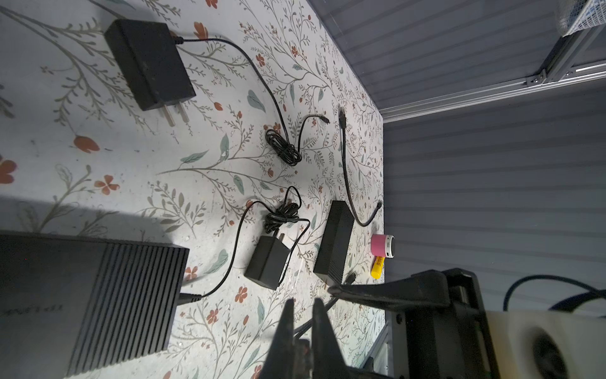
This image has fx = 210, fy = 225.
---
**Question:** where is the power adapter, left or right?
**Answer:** left

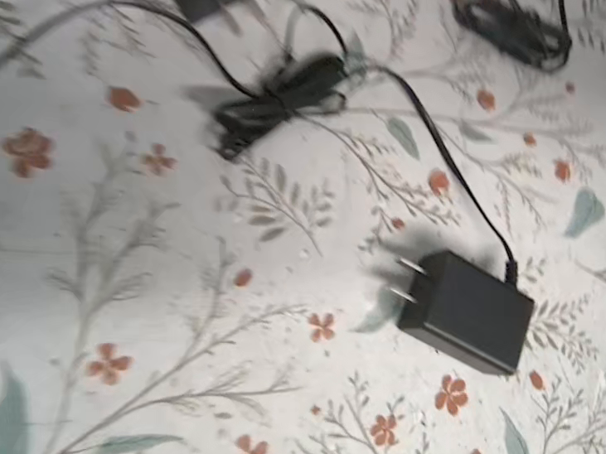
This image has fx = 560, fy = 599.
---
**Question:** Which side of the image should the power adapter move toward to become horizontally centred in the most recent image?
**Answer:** left

